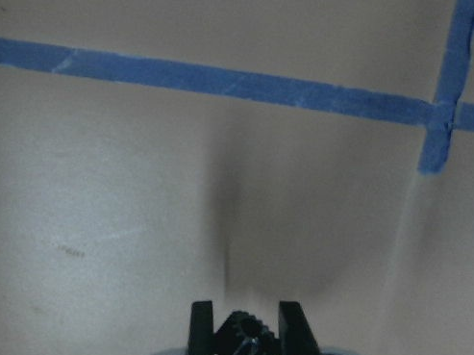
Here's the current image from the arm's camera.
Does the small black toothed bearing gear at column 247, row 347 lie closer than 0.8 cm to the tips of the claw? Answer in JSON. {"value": false}
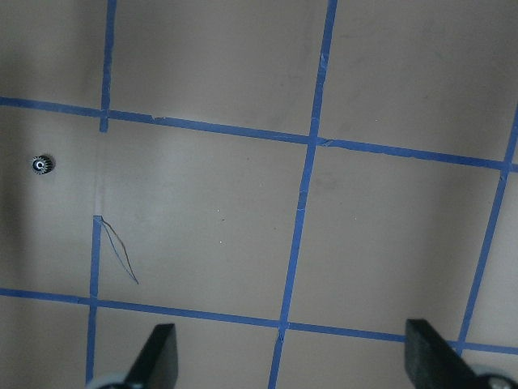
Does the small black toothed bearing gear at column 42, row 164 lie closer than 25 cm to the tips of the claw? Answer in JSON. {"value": false}
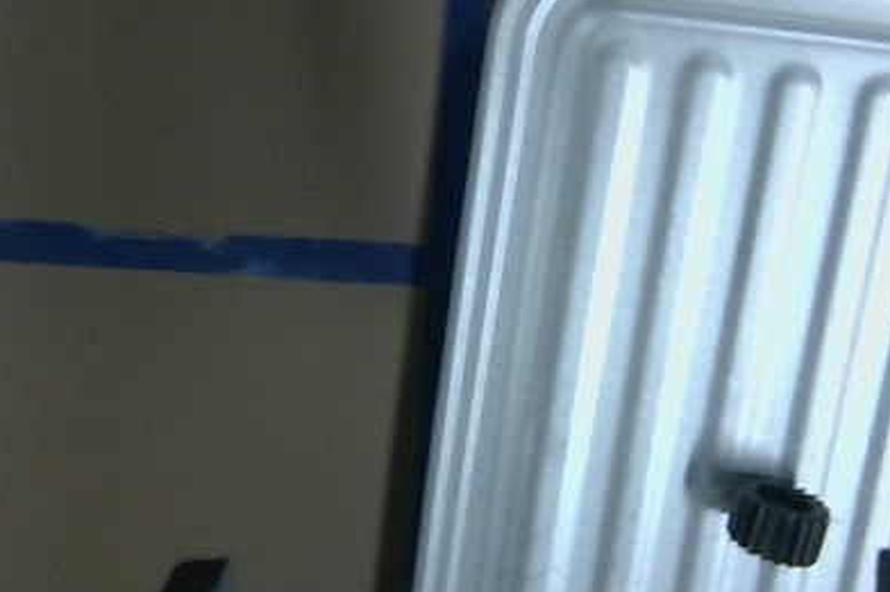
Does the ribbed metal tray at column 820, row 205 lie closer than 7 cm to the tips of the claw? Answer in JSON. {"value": false}
